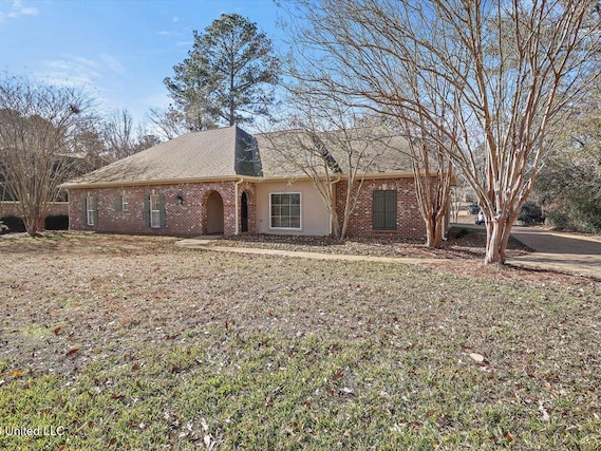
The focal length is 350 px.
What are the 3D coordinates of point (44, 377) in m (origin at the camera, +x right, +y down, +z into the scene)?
(-2.40, 1.43, 3.37)

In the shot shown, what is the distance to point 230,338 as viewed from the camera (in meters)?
4.16

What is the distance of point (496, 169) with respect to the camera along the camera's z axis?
746 centimetres

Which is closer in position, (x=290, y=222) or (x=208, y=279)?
(x=208, y=279)

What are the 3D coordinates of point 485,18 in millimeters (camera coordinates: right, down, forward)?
(3709, -4146, 6878)

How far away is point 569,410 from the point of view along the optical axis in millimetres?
2662

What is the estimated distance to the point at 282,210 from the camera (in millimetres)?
14892

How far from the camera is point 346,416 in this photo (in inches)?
106

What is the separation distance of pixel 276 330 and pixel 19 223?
21397mm

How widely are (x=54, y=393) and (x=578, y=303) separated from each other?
6.77 metres

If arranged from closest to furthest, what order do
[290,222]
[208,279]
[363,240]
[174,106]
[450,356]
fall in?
[450,356] → [208,279] → [363,240] → [290,222] → [174,106]

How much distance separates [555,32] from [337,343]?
6.79m

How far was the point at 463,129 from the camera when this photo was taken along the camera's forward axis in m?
7.95

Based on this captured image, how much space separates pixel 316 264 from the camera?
8.69 m

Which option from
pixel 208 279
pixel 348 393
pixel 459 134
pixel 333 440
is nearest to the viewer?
pixel 333 440

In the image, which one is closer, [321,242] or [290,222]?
[321,242]

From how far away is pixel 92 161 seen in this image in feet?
80.0

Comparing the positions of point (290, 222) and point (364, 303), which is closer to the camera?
point (364, 303)

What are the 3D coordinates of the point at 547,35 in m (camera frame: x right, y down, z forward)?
(5.08, -3.90, 7.01)

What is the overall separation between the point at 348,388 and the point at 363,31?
22.7ft

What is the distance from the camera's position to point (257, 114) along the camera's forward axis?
2582 cm

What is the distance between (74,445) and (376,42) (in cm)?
798

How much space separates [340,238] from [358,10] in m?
7.89
